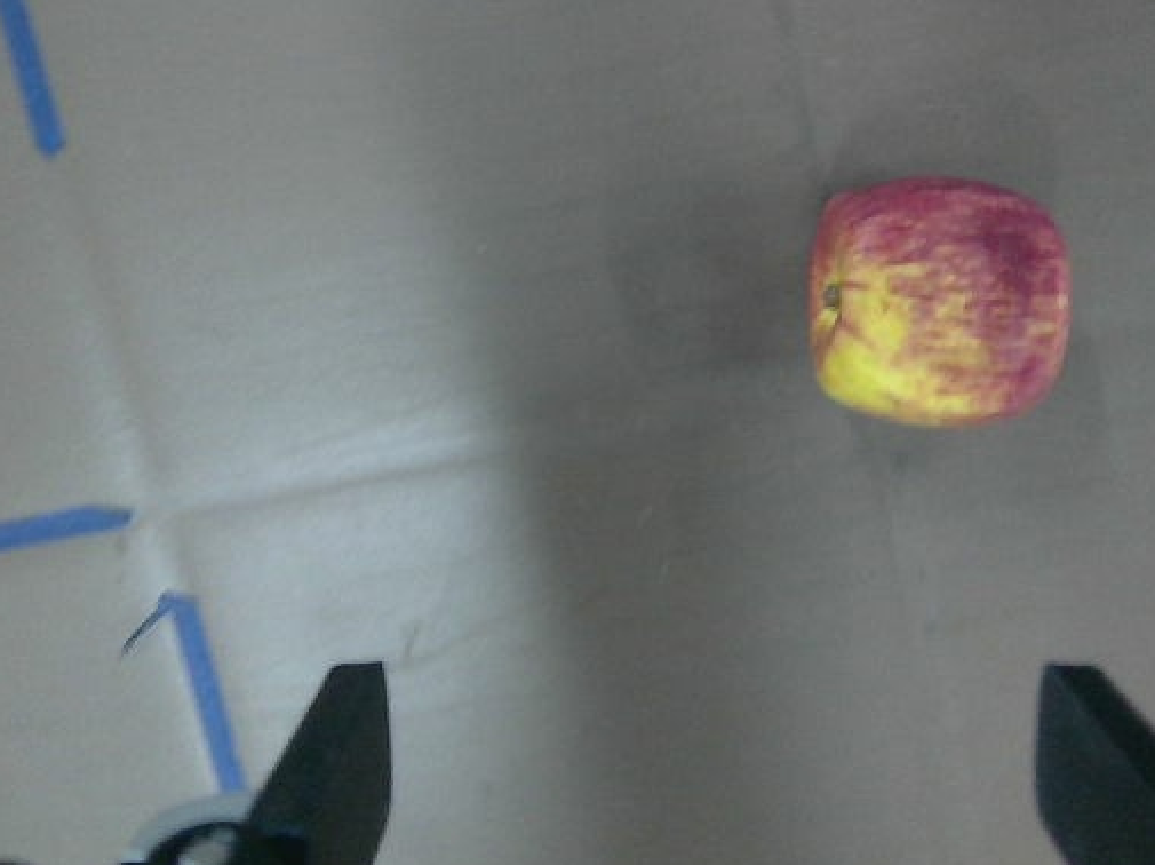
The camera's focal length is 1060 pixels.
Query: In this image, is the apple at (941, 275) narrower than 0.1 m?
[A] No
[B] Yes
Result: [B] Yes
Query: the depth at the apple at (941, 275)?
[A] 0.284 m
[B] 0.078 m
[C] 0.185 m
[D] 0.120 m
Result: [A] 0.284 m
